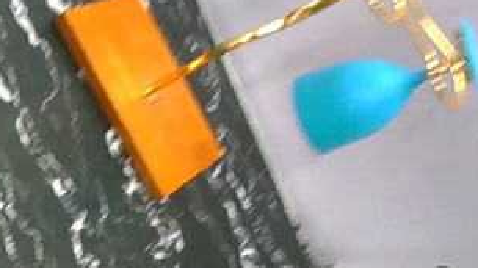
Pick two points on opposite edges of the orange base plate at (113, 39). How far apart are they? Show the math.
Actual size ≈ 21.2 cm
Opposite edges: (94, 2), (190, 180)
Size in pixels = √((190 - 94)² + (180 - 2)²) = 202 px
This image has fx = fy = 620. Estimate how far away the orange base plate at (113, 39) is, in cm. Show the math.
Distance = focal length · actual size / size in pixels = 620 · 21.2 / 202 = 65.1 cm
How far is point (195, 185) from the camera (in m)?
0.71
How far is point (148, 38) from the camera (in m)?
0.68
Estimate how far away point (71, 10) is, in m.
0.61
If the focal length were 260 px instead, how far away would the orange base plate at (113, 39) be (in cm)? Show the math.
Distance = focal length · actual size / size in pixels = 260 · 21.2 / 202 = 27.3 cm
